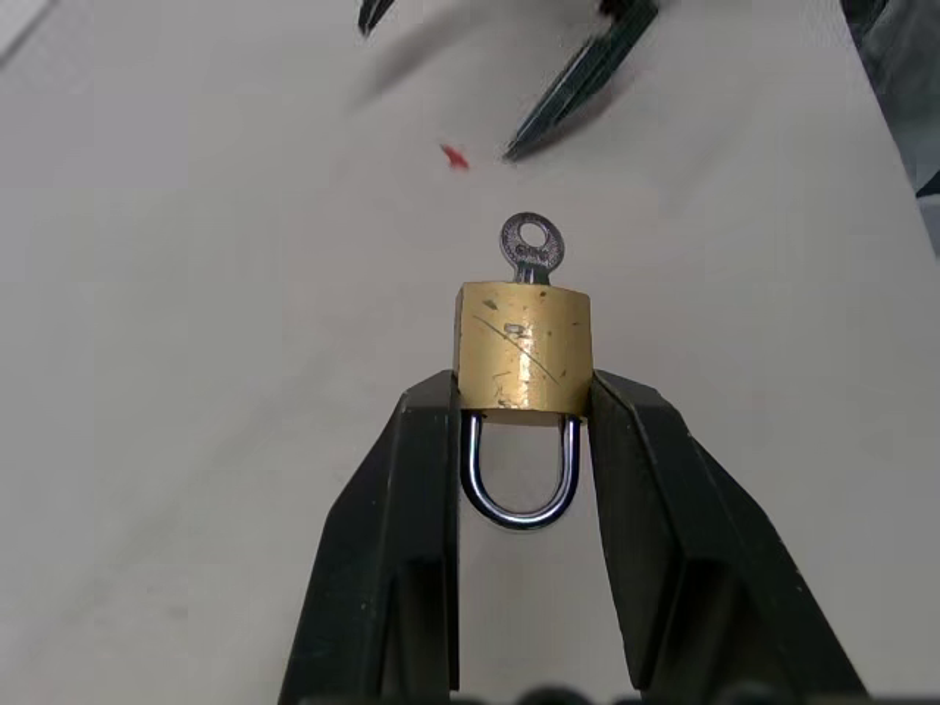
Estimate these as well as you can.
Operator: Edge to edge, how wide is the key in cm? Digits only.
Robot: 1.1
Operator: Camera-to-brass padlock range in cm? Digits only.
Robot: 9.4
